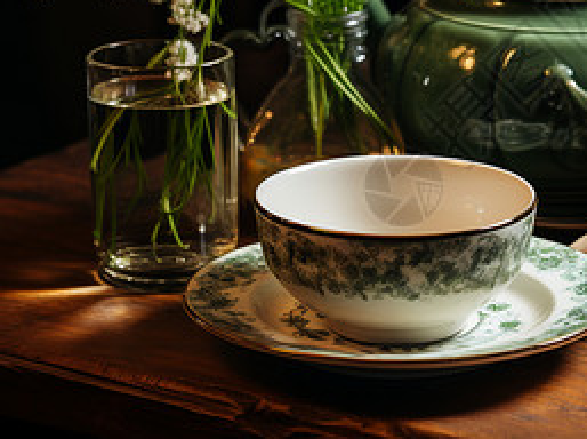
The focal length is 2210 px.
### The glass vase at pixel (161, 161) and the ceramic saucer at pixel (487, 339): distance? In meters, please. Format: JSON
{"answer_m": 0.174}

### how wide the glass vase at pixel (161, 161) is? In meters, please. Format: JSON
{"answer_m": 0.062}

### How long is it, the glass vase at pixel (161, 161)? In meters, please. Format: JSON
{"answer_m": 0.106}

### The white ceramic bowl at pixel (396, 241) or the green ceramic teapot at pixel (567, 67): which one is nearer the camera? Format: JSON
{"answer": "white ceramic bowl"}

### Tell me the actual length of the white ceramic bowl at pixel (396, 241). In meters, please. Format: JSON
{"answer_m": 0.101}

